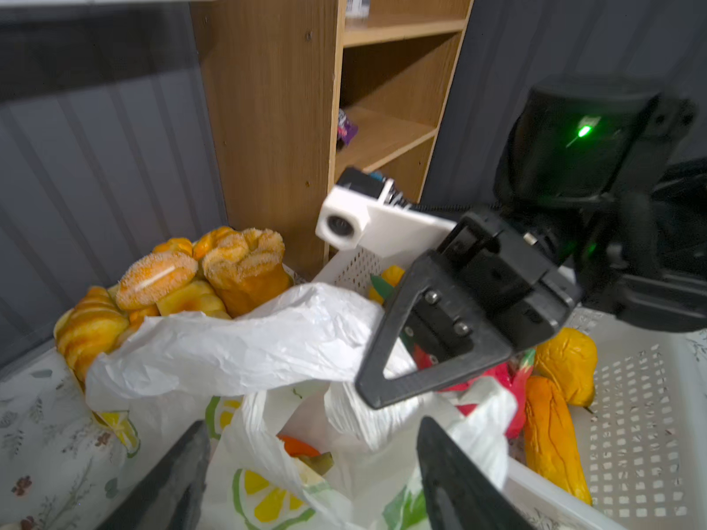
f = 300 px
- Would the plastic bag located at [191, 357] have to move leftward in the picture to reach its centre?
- no
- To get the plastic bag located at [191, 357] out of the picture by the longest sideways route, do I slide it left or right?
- right
